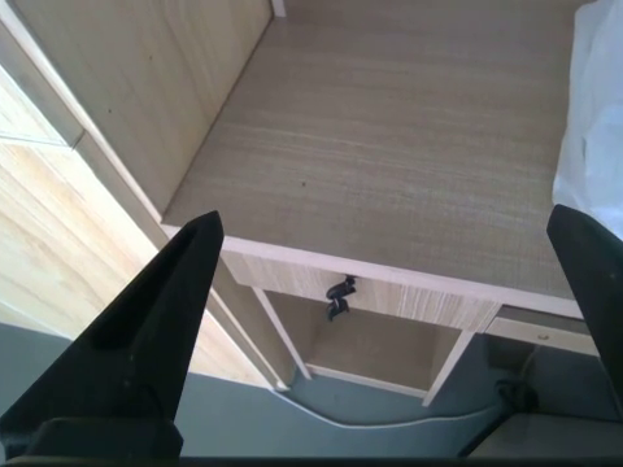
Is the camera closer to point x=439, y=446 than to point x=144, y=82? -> no
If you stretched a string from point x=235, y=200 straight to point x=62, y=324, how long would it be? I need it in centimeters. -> 61.7
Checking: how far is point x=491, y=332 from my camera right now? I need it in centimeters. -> 46.1
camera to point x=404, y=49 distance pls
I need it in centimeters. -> 50.8
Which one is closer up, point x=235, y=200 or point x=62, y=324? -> point x=235, y=200
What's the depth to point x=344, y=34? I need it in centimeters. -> 53.2
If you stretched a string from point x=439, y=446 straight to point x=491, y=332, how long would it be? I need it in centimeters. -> 58.5
